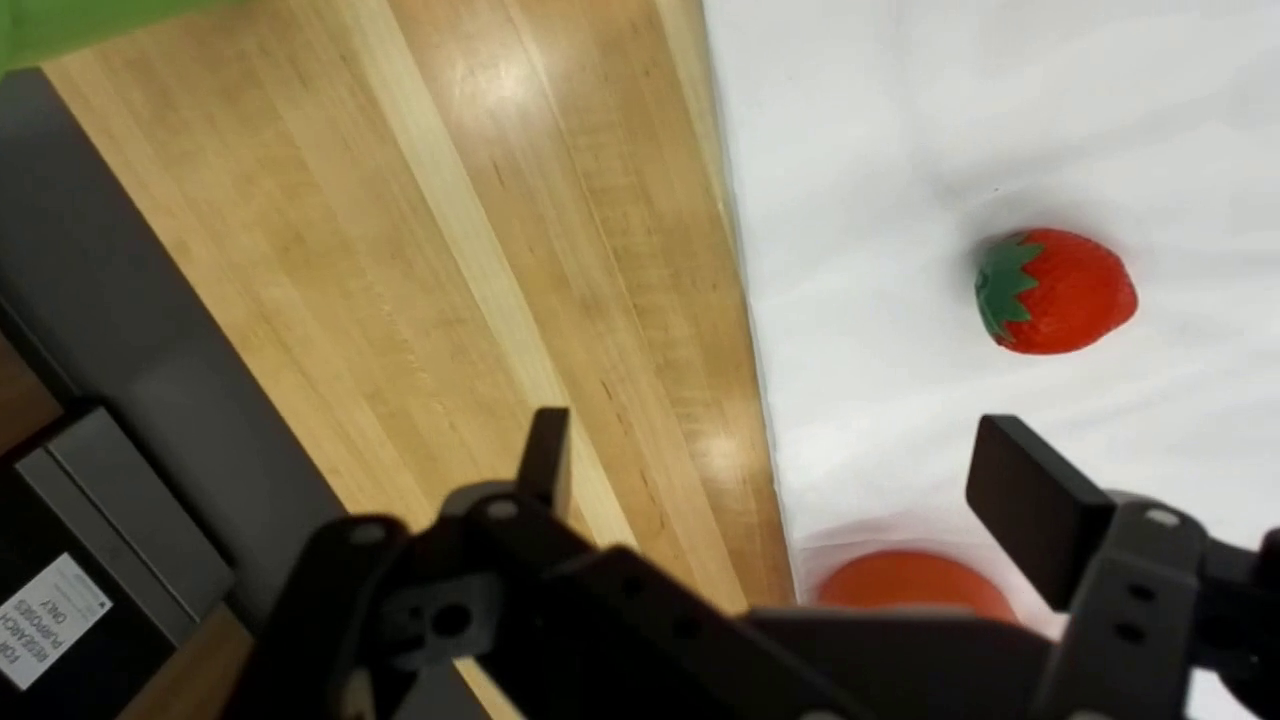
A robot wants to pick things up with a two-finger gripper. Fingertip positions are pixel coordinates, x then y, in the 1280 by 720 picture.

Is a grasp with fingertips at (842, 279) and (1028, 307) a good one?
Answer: No

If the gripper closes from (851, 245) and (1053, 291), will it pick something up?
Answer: No

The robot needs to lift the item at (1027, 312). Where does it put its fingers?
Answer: [[947, 221], [1139, 345]]

